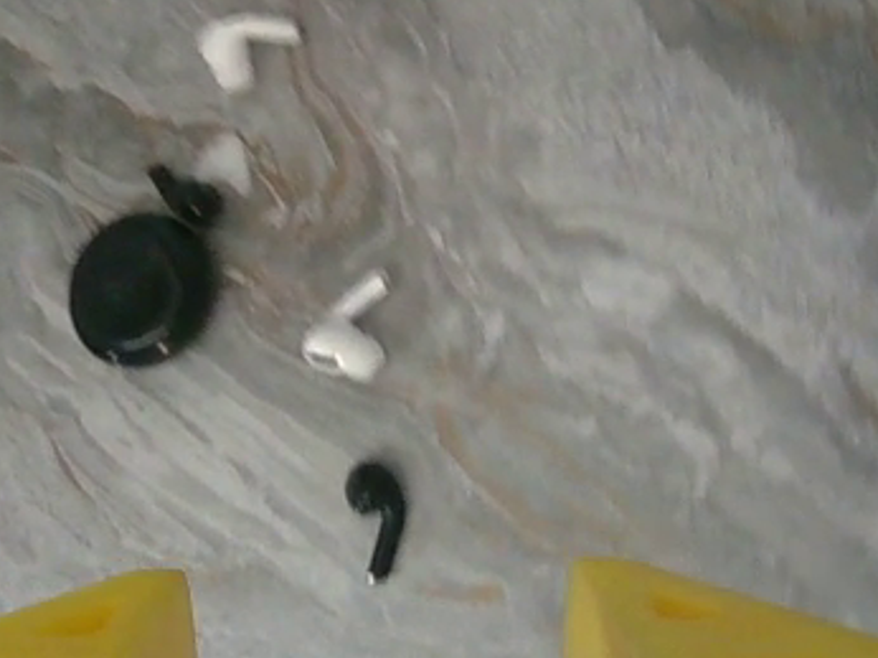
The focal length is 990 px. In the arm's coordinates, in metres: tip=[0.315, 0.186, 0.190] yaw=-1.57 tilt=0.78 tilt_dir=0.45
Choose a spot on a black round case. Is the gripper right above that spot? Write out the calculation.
Black round case: at (143, 288)
Going straight down, the gripper lands at: (655, 528)
Error right in the picture: about -0.143 m
Error up in the picture: about 0.072 m
Picture right, in the arm's axes = (cos(yaw), sin(yaw)) = (cos(-1.57), sin(-1.57)) = (0.001, -1.000)
Picture up, in the arm's axes = (-sin(yaw), cos(yaw)) = (1.000, 0.001)
Move = error right * picture right + error up * picture up = -0.143 * (0.001, -1.000) + 0.072 * (1.000, 0.001) = (0.072, 0.143) m
Target = tip + move = (0.315, 0.186) + (0.072, 0.143) = (0.387, 0.329) m
Length of the move = sqrt(0.072^2 + 0.143^2) = 0.160 m
Lined up (within 0.02 m)? 0.160 >= 0.02, so no
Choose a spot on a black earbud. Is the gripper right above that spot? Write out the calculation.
Black earbud: at (381, 501)
Going straight down, the gripper lands at: (655, 528)
Error right in the picture: about -0.072 m
Error up in the picture: about 0.008 m
Picture right, in the arm's axes = (cos(yaw), sin(yaw)) = (cos(-1.57), sin(-1.57)) = (0.001, -1.000)
Picture up, in the arm's axes = (-sin(yaw), cos(yaw)) = (1.000, 0.001)
Move = error right * picture right + error up * picture up = -0.072 * (0.001, -1.000) + 0.008 * (1.000, 0.001) = (0.008, 0.072) m
Target = tip + move = (0.315, 0.186) + (0.008, 0.072) = (0.323, 0.258) m
Length of the move = sqrt(0.008^2 + 0.072^2) = 0.072 m
Lined up (within 0.02 m)? 0.072 >= 0.02, so no
